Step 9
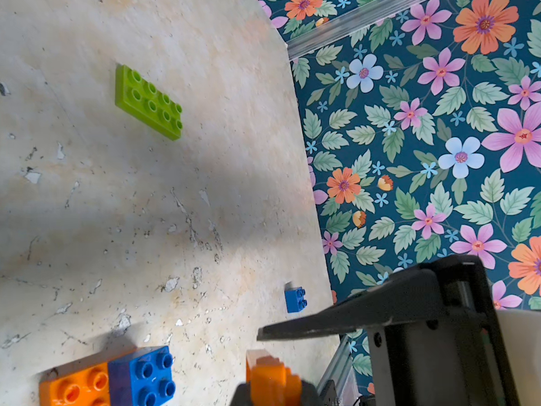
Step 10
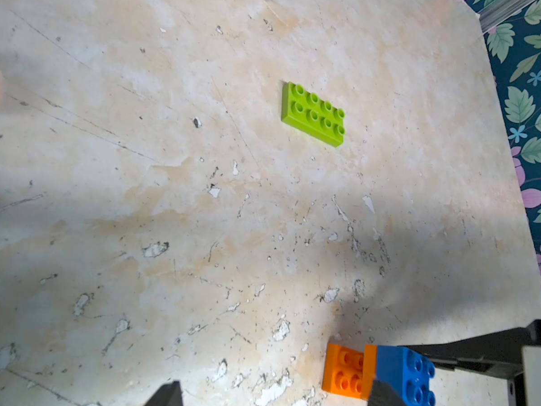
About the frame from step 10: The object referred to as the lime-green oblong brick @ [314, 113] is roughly sixty-seven millimetres long.
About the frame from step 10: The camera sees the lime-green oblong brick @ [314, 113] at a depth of two hundred fifty-nine millimetres.
